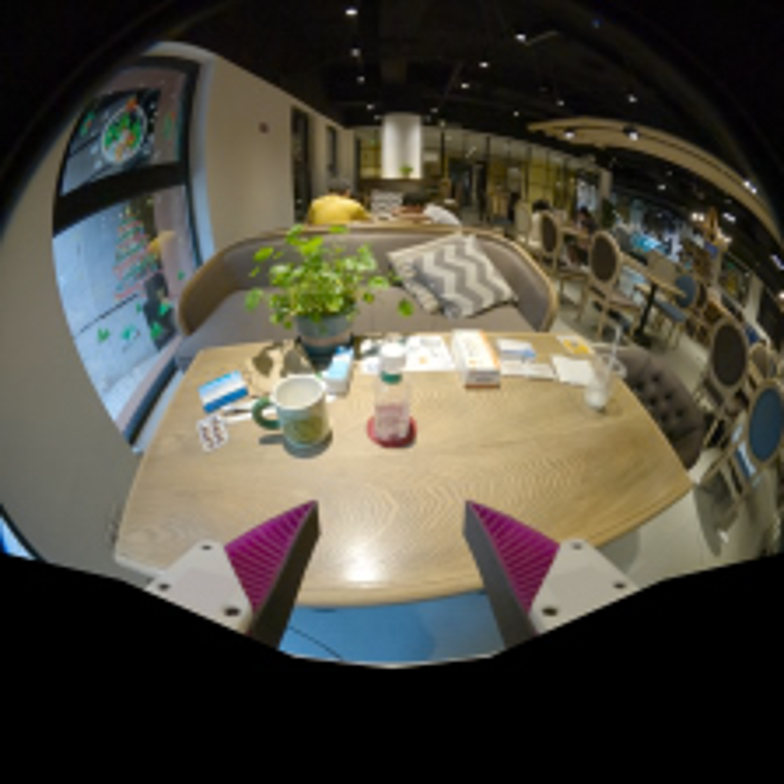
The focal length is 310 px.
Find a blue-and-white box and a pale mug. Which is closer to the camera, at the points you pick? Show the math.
Blue-and-white box: pixel (215, 393), depth ≈ 56.0 cm
Pale mug: pixel (309, 411), depth ≈ 44.9 cm
Depths: 44.9 < 56.0
Answer: pale mug
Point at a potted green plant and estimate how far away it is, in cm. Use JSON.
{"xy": [323, 292], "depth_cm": 57.6}
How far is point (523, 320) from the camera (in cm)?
135.6
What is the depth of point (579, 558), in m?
0.083
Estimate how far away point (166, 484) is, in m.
0.413
